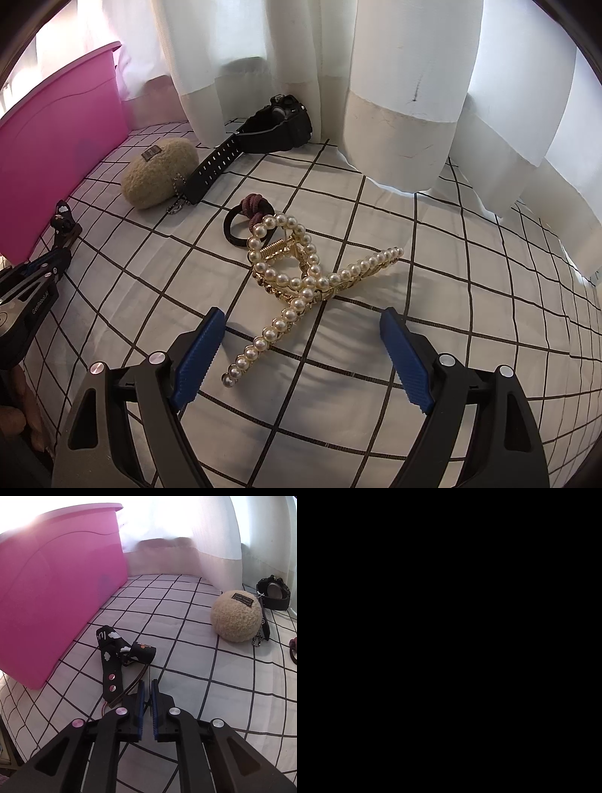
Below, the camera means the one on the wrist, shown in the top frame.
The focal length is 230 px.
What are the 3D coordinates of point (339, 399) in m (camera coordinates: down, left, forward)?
(0.069, -0.017, 0.095)

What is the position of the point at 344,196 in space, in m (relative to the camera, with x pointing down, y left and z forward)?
(-0.045, -0.031, 0.171)

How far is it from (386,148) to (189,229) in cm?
15.4

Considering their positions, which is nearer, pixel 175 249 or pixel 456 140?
pixel 175 249

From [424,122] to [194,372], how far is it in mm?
185

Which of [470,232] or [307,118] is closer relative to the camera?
[470,232]

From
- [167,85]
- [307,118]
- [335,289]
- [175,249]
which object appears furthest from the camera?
[167,85]

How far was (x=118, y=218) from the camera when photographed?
0.535 ft

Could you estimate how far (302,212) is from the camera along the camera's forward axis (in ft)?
0.530

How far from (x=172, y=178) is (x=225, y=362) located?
13.9 cm

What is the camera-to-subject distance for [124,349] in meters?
0.101

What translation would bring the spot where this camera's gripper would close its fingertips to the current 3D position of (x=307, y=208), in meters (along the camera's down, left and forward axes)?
(-0.070, -0.002, 0.034)

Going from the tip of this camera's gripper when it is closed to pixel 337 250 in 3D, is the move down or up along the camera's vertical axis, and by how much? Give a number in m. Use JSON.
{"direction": "up", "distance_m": 0.040}

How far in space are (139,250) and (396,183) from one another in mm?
206

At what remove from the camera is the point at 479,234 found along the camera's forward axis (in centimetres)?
15.2

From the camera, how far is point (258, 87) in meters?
0.227

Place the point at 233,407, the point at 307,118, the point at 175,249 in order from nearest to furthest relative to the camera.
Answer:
the point at 233,407 → the point at 175,249 → the point at 307,118

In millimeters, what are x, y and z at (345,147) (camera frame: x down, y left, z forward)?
(-96, -37, 187)

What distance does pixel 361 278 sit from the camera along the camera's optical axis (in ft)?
0.415

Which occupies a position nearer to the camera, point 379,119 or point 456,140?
point 379,119

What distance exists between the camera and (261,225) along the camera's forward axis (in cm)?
10.0

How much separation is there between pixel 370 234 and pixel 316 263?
64 millimetres

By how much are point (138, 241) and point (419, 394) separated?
0.649 ft

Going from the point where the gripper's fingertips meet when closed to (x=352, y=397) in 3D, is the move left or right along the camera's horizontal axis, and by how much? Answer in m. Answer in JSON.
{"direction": "right", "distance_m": 0.023}

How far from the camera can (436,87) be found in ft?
0.322

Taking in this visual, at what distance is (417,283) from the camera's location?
5.10 inches

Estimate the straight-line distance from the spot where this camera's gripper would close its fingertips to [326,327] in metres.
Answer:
0.017
